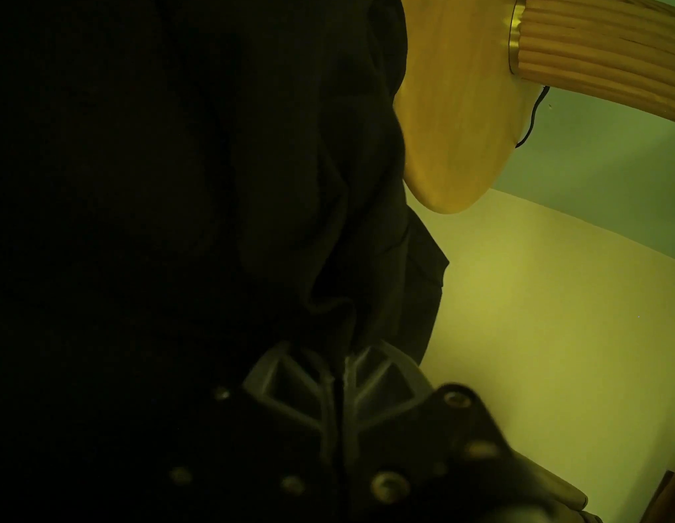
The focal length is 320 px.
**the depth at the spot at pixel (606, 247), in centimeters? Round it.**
92 centimeters

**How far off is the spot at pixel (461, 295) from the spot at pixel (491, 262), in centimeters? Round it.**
15 centimeters

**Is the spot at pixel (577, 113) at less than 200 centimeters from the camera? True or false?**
true

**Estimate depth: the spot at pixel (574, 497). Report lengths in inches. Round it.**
17 inches

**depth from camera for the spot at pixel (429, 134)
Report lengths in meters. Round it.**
0.25 meters

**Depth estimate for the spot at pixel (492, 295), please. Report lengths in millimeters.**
1001 millimeters

